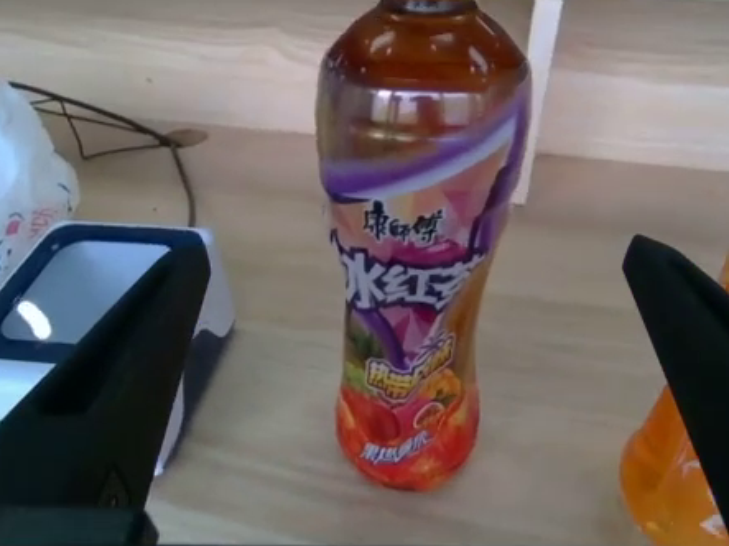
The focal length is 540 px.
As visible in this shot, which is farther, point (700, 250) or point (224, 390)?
point (700, 250)

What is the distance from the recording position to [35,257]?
11.35 inches

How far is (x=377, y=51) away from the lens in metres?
0.136

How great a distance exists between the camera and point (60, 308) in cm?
26.3

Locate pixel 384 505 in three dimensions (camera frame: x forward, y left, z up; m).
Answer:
(0.240, -0.009, -0.105)

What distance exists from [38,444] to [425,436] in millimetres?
168

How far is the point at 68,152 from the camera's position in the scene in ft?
1.823

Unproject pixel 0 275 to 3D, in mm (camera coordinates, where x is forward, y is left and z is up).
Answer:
(343, 229, -2)

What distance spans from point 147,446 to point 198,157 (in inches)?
19.27

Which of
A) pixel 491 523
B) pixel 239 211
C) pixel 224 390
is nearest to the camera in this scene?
pixel 491 523

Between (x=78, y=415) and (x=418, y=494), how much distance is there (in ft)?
0.643

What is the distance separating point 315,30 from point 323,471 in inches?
16.09

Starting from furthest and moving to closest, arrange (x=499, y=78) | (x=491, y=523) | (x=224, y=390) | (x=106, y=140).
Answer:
(x=106, y=140) → (x=224, y=390) → (x=491, y=523) → (x=499, y=78)

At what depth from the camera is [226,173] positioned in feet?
1.661

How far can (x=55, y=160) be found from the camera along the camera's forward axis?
43.0cm

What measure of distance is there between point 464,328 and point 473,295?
0.019m

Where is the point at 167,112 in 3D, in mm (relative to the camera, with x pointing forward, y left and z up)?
(606, 220, 179)

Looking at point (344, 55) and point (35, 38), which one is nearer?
point (344, 55)

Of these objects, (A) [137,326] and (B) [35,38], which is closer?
(A) [137,326]

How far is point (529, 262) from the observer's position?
0.376m

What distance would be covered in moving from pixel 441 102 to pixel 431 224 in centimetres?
3.2

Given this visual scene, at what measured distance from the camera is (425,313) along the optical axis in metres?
0.173

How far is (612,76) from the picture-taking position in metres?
0.450
